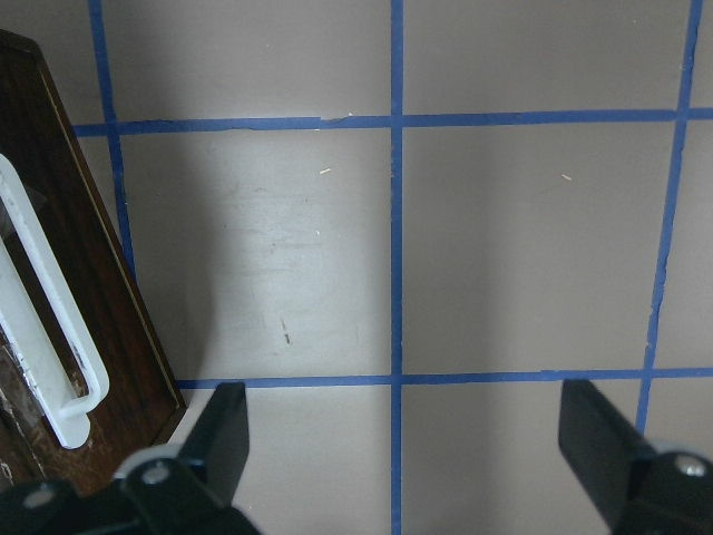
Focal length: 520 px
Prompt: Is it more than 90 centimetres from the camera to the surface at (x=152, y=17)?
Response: No.

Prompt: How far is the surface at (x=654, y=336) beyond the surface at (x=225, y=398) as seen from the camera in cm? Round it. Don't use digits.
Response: Thirty-five centimetres.

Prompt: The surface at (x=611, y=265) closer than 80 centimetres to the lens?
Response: Yes.

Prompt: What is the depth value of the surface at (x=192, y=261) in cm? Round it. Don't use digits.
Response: Forty-six centimetres.

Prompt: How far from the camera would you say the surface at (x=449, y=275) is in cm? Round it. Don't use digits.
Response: Forty-seven centimetres.

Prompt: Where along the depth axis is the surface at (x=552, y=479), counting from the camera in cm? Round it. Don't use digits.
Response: Fifty-two centimetres.

